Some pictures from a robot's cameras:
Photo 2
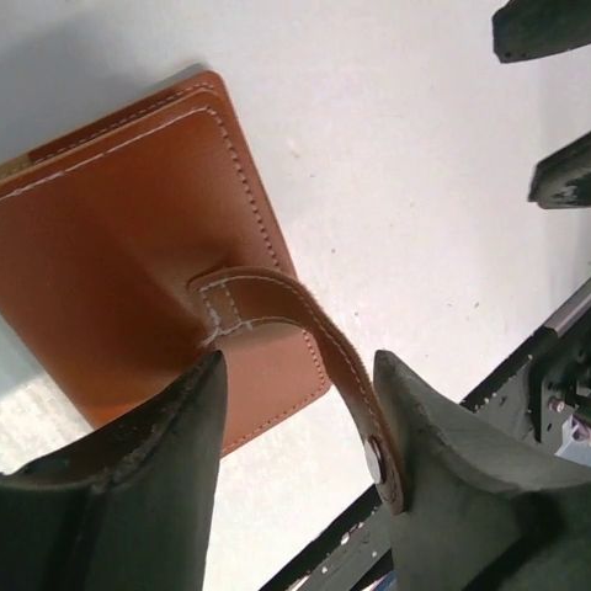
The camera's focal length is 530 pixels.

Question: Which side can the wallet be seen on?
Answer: Left

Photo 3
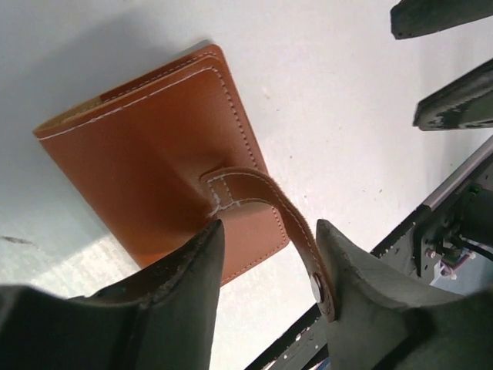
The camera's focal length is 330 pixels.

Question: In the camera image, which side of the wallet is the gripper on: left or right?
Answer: Right

